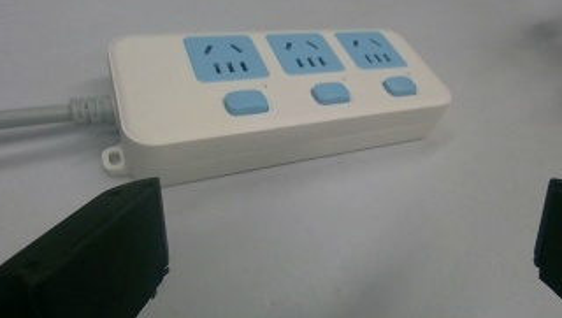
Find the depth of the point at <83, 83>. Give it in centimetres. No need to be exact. 20 cm.
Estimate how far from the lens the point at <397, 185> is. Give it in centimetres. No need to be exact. 19 cm.
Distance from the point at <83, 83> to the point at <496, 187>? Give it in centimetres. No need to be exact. 22 cm.
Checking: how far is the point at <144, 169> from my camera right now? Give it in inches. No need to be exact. 6 in.
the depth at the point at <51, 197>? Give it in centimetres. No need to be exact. 15 cm.
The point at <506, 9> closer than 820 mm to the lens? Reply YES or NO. YES.
